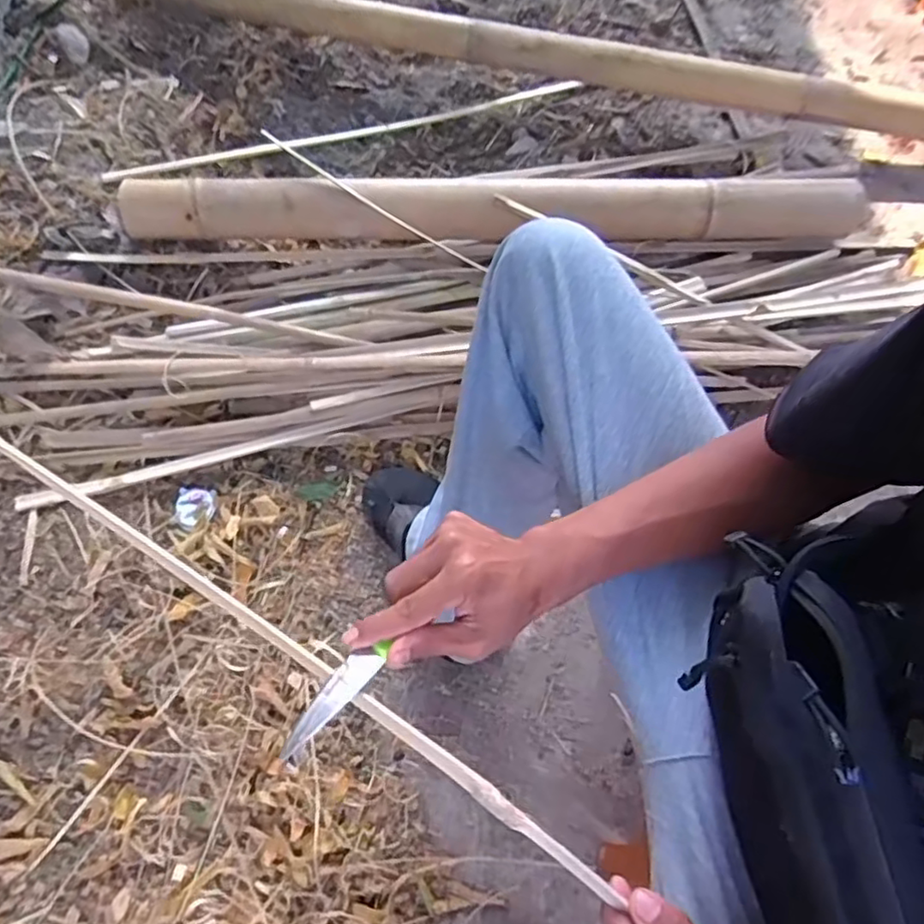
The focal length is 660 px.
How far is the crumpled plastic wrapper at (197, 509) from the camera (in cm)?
83.8
